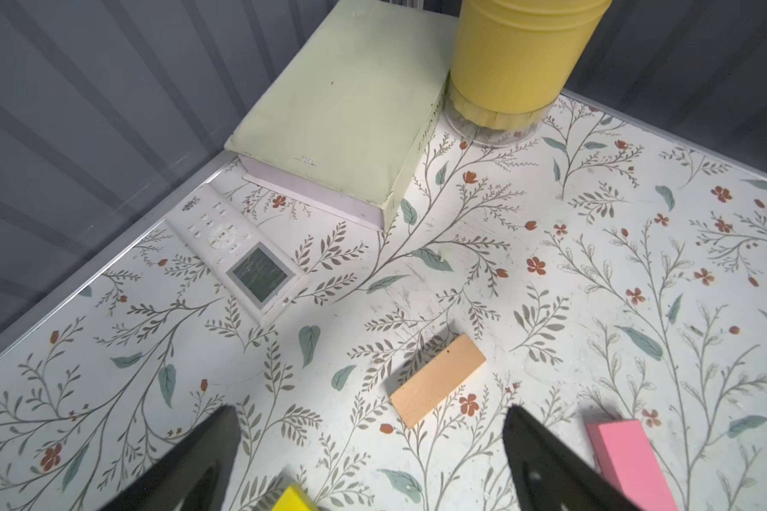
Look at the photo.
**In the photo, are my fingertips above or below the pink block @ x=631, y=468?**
The fingertips appear above the pink block @ x=631, y=468 in the photo.

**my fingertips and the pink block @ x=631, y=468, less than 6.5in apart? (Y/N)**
N.

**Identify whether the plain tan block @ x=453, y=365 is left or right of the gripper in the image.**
Right, I think.

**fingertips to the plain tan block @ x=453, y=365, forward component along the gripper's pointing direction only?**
Something like 9.8cm.

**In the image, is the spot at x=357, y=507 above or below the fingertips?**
In the image, the spot at x=357, y=507 is below the fingertips.

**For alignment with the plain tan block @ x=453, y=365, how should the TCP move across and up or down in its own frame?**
Move the gripper 6.4cm to the right and 8.0cm down.

